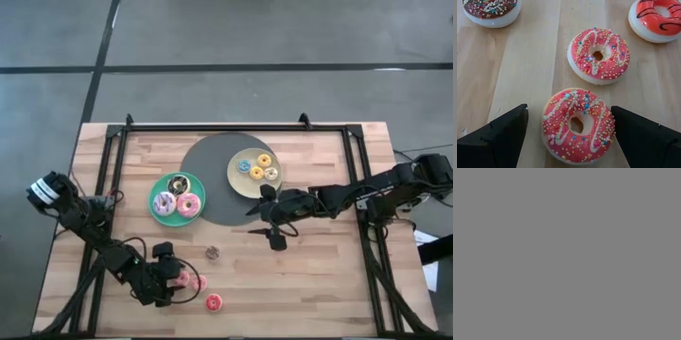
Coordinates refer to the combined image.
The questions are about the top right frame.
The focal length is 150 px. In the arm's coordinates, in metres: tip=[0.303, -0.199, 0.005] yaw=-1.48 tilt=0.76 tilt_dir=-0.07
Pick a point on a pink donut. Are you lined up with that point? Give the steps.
Pink donut: pixel (578, 124)
Where the gripper would land if lowered vertically: (570, 112)
Gap right in the image ≈ 0.005 m
Gap up in the image ≈ -0.010 m
Image right, in the arm's axes = (cos(yaw), sin(yaw)) = (cos(-1.48), sin(-1.48)) = (0.091, -0.996)
Image up, in the arm's axes = (-sin(yaw), cos(yaw)) = (0.996, 0.091)
Move = gap right × image right + gap up × image up = 0.005 × (0.091, -0.996) + (-0.010) × (0.996, 0.091) = (-0.010, -0.006) m
Target = tip + move = (0.303, -0.199) + (-0.010, -0.006) = (0.293, -0.205) m
Distance to move = √((-0.010)² + (-0.006)²) = 0.012 m
Lined up (within 0.02 m)? 0.012 < 0.02, so yes
